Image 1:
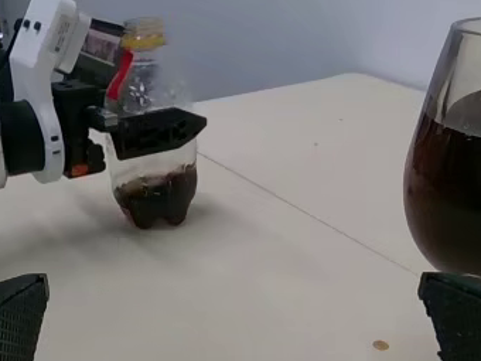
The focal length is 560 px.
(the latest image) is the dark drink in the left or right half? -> Left.
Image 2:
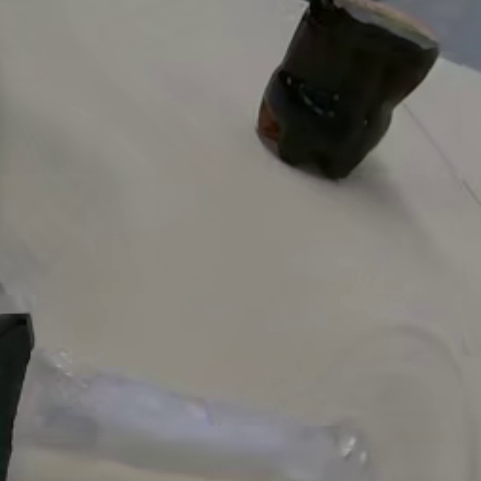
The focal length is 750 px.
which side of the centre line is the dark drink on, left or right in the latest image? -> Right.
